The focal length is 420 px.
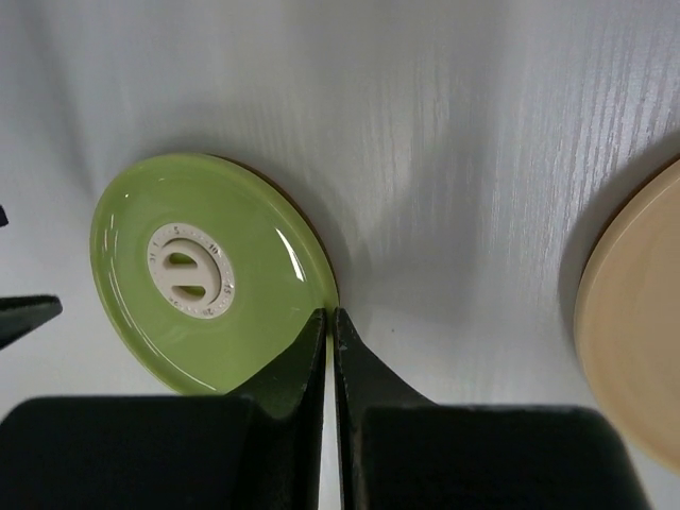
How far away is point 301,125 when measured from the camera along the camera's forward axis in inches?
5.55

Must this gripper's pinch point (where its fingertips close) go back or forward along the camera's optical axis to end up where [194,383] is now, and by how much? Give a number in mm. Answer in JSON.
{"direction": "forward", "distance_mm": 44}

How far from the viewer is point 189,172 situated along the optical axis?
15.3 cm

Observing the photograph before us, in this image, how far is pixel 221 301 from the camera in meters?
0.172

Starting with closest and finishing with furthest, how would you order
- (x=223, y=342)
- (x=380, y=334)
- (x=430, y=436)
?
(x=430, y=436), (x=380, y=334), (x=223, y=342)

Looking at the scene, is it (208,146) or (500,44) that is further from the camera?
(208,146)

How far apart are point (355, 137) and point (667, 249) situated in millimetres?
93

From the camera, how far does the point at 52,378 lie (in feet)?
0.848

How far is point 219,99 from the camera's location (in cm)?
14.8

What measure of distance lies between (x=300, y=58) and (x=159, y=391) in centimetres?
18.4

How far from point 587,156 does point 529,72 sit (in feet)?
0.092

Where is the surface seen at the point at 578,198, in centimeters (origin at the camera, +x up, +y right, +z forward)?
(1.7, 6.9, 11.9)

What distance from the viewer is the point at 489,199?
0.128m

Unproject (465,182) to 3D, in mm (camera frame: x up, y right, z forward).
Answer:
(24, 39, 129)

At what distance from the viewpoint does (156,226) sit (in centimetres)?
17.0

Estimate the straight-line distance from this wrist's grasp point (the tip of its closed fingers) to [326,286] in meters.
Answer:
0.010

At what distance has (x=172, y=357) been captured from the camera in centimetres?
19.4

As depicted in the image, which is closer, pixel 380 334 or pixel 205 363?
pixel 380 334

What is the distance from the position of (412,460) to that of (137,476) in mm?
21

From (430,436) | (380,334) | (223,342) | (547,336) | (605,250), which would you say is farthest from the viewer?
(223,342)

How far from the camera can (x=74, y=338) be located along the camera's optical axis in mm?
234

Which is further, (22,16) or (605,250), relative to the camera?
(22,16)

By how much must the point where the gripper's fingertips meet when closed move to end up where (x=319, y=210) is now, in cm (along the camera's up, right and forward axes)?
(3.7, -0.4, 0.1)

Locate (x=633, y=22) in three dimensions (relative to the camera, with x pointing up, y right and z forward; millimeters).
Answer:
(58, 72, 101)

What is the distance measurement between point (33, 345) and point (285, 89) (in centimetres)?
23.2

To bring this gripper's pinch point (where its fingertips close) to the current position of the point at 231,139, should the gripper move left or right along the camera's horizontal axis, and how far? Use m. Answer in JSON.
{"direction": "left", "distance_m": 0.036}

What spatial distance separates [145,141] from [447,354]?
14.5 centimetres
